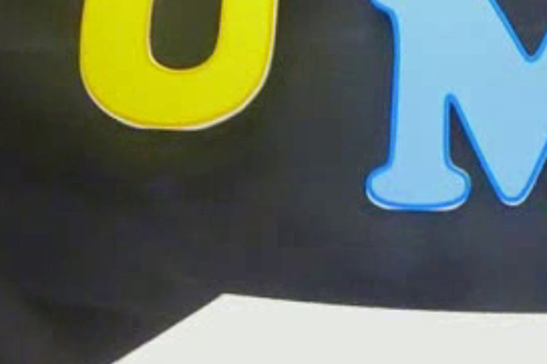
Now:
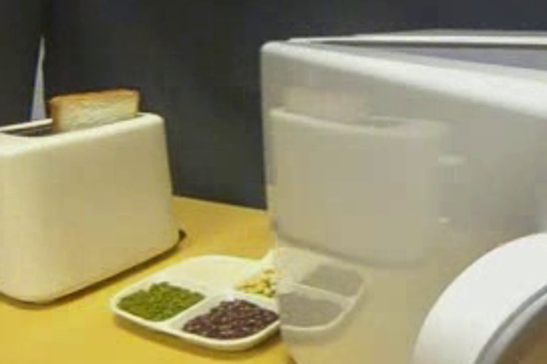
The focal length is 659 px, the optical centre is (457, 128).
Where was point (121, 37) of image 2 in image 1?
out of view
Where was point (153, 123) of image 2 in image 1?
out of view
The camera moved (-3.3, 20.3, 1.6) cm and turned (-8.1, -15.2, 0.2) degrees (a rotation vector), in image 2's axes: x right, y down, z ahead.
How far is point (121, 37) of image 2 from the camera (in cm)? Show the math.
In image 1: out of view, so can't triangulate
Estimated depth: about 87.6 cm
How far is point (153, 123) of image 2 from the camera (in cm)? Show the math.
In image 1: out of view, so can't triangulate
Estimated depth: about 62.4 cm
